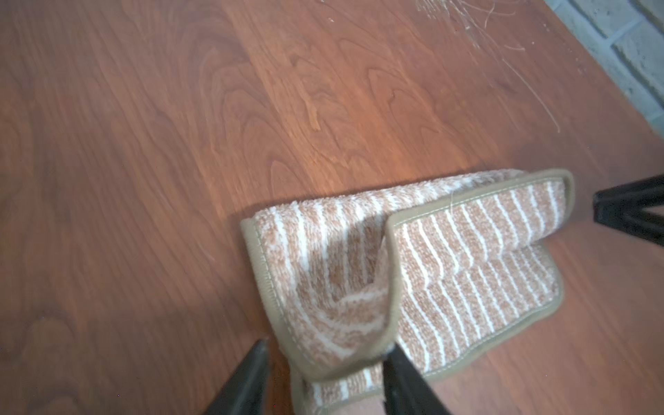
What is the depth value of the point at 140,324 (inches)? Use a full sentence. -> The distance from the camera to the point at 140,324 is 4.5 inches.
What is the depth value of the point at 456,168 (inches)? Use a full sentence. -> The distance from the camera to the point at 456,168 is 8.3 inches.
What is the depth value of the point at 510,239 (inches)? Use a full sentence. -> The distance from the camera to the point at 510,239 is 6.6 inches.
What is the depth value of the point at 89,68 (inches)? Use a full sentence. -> The distance from the camera to the point at 89,68 is 5.8 inches.
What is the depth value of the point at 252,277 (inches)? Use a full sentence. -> The distance from the camera to the point at 252,277 is 5.3 inches.
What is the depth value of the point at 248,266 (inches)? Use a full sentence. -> The distance from the camera to the point at 248,266 is 5.3 inches.
